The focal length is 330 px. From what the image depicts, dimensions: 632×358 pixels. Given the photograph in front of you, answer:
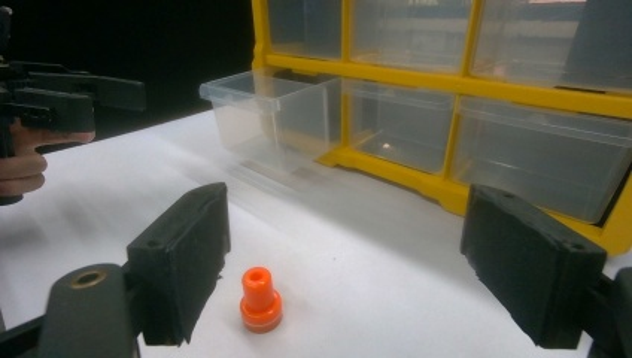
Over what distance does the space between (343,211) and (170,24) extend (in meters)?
0.456

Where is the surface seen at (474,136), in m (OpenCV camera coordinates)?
(0.137, -0.036, 0.277)

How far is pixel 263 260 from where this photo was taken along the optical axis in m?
0.258

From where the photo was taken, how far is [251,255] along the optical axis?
0.263 meters

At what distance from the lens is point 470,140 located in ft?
0.923

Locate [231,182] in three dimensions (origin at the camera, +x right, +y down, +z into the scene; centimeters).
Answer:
(-9.5, 0.5, 36.8)

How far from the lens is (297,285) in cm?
23.3

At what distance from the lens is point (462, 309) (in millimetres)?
212

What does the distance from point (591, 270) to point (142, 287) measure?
89mm

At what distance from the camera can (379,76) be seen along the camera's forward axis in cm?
31.0

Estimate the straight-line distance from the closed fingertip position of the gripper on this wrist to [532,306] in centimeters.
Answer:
6.1

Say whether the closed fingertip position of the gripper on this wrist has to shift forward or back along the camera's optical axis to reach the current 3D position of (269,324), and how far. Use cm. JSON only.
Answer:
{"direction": "forward", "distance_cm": 8.5}

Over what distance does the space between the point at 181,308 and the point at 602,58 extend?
10.66 inches

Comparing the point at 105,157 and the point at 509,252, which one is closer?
the point at 509,252

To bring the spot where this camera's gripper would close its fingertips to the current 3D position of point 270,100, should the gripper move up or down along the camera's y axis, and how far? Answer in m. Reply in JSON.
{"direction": "up", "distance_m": 0.075}

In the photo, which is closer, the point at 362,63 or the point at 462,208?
the point at 462,208

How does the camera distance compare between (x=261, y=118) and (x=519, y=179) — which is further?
(x=261, y=118)

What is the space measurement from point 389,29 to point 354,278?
0.224m

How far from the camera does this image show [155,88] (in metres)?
0.551

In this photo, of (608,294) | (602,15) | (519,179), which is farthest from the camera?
(519,179)

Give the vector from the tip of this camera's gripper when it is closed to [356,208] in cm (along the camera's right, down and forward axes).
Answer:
(3.2, 2.2, 20.5)

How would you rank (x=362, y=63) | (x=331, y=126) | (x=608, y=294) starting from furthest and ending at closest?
(x=331, y=126) → (x=362, y=63) → (x=608, y=294)

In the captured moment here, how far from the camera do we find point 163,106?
568mm

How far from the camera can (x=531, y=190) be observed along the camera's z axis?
0.864ft

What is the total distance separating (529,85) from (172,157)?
1.324 ft

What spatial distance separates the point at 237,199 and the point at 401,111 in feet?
0.618

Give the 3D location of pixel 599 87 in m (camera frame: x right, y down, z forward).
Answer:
(0.184, -0.059, 0.208)
